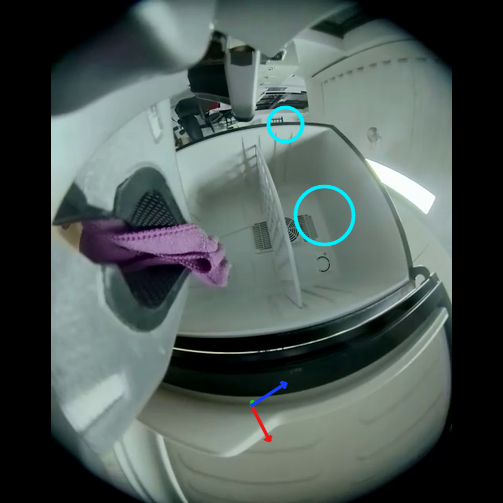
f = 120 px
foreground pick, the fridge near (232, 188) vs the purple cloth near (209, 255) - the purple cloth
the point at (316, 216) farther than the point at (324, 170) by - 8.3 cm
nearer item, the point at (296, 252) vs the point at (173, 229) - the point at (173, 229)
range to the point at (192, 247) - 8.3 cm
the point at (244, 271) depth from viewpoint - 34.0 cm
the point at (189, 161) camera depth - 24.0 cm
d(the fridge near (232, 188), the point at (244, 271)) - 27.3 cm
